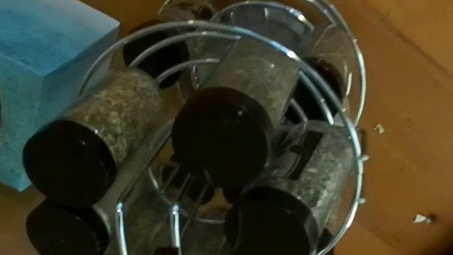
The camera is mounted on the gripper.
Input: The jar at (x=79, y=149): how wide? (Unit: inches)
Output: 1.5 in
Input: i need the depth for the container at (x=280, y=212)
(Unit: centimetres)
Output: 23.9 cm
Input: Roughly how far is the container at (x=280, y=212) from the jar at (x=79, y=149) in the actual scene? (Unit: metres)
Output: 0.098 m
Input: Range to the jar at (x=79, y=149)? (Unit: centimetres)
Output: 24.7 cm
